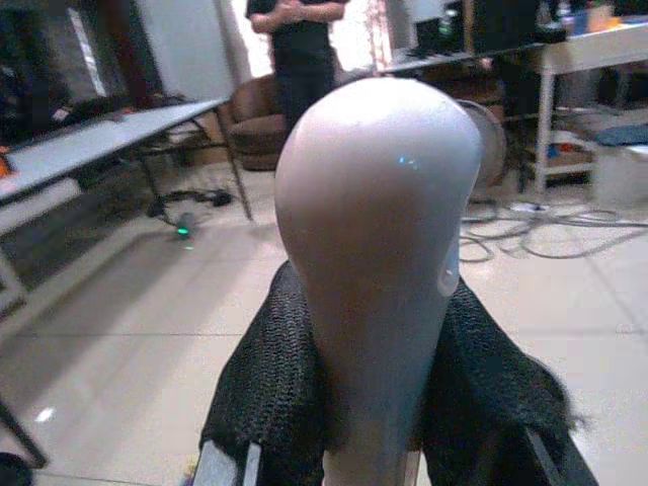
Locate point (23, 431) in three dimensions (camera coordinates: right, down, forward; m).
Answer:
(-0.708, 0.438, 0.959)

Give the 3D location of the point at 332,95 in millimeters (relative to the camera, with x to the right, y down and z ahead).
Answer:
(1, -23, 65)

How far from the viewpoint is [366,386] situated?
6.2 cm

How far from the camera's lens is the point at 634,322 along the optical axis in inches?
41.40

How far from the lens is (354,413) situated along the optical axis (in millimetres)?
66

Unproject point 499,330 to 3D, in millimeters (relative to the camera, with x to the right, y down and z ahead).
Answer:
(28, 14, 68)

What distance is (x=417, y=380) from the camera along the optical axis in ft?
0.206

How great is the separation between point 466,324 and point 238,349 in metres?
0.036

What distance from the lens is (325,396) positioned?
0.217 ft

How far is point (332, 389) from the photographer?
0.064 m

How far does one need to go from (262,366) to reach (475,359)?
0.031 metres

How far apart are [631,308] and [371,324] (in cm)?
131.9

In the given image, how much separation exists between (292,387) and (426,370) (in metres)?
0.021

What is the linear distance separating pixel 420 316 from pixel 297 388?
0.020m

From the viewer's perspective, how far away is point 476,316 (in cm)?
6.7

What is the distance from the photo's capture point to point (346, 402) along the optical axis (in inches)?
2.55

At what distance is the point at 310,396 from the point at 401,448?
0.99 inches

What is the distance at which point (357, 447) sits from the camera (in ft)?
0.231
